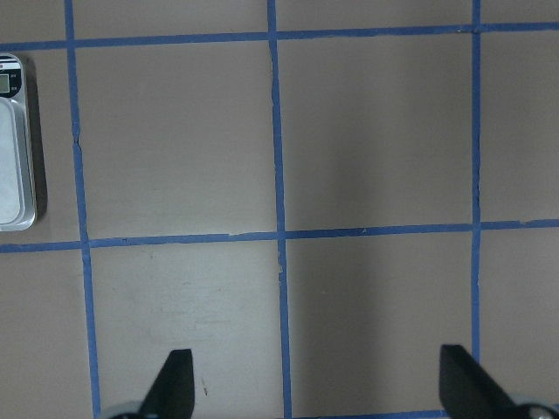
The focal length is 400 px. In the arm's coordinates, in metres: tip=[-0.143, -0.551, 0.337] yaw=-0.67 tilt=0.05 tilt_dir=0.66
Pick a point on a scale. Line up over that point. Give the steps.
Scale: at (18, 207)
Where the gripper would land: (289, 242)
Gap right in the picture ~ -0.313 m
Gap up in the picture ~ 0.048 m
Picture right, in the arm's axes = (cos(yaw), sin(yaw)) = (cos(-0.67), sin(-0.67)) = (0.784, -0.621)
Picture up, in the arm's axes = (-sin(yaw), cos(yaw)) = (0.621, 0.784)
Move = gap right * picture right + gap up * picture up = -0.313 * (0.784, -0.621) + 0.048 * (0.621, 0.784) = (-0.216, 0.232) m
Goal = tip + move = (-0.143, -0.551) + (-0.216, 0.232) = (-0.359, -0.319) m
Length of the move = sqrt((-0.216)**2 + 0.232**2) = 0.317 m
Lined up already (within 0.02 m)? 0.317 >= 0.02, so no
